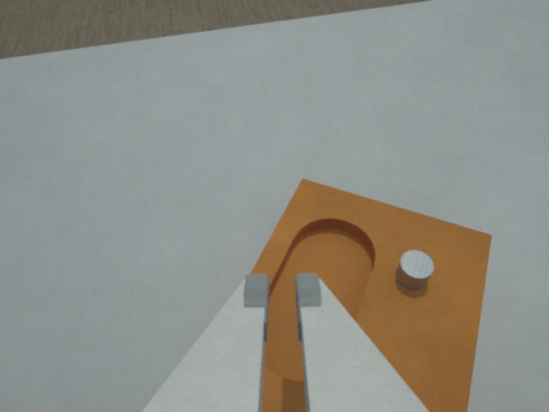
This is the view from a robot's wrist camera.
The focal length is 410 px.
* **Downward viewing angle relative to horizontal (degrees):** 50 deg
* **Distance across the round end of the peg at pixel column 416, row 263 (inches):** 0.6 inches
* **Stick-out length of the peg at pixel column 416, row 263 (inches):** 0.5 inches
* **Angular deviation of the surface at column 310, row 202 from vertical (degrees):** 90 deg
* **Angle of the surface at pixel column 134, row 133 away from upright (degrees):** 90 deg
